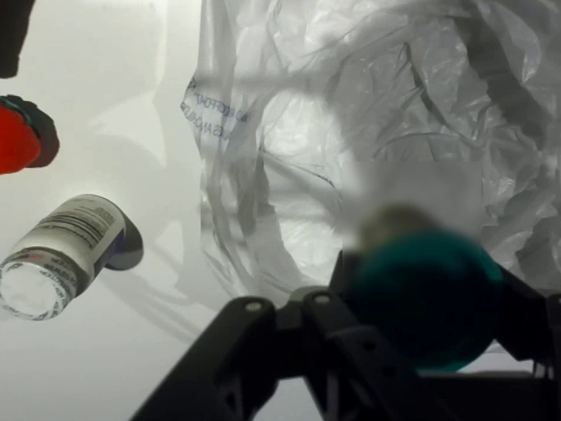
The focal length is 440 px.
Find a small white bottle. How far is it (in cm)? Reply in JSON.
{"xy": [62, 252], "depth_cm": 25.0}
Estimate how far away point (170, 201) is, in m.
0.316
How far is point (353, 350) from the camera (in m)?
0.095
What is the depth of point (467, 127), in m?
0.288
